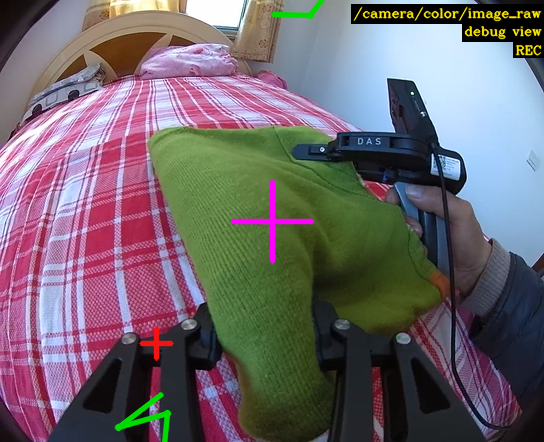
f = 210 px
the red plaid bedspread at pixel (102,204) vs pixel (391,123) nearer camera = red plaid bedspread at pixel (102,204)
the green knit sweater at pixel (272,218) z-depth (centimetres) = 10.0
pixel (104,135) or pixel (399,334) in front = pixel (399,334)
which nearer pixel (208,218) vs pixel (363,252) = pixel (208,218)
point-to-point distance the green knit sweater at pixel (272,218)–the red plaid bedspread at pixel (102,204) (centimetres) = 18.8
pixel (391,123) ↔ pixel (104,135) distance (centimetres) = 160.6
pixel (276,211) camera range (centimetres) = 10.5
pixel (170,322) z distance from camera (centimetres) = 11.5
